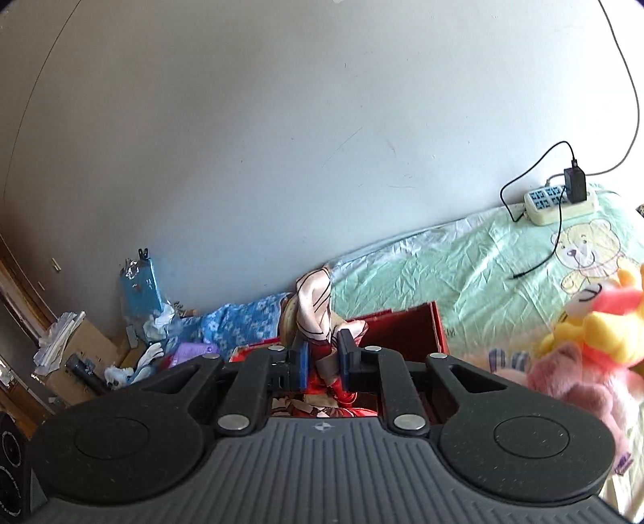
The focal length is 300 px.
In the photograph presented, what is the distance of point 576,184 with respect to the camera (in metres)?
0.393

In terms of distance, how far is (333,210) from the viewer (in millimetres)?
679

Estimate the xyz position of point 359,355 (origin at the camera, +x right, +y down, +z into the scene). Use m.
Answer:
(0.012, 0.032, 0.098)

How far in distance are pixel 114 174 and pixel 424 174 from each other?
2.867 feet

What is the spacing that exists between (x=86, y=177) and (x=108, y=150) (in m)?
0.185

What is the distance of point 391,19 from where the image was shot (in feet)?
1.358

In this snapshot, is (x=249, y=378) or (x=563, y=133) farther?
(x=563, y=133)

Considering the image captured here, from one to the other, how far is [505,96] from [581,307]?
440mm

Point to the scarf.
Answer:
(316, 319)

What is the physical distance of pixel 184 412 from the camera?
0.056 m

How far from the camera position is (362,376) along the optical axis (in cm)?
9.1

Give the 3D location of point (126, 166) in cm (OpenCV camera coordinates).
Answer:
(-58.0, -27.7, 71.2)

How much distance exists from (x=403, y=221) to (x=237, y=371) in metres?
0.625

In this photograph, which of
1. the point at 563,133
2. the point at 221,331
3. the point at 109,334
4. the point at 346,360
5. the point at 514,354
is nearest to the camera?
the point at 346,360

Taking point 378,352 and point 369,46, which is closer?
point 378,352

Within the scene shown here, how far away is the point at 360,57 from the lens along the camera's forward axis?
474 mm

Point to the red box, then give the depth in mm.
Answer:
[407, 331], 340 mm

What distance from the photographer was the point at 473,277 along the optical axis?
0.475 metres

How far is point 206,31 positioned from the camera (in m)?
0.473
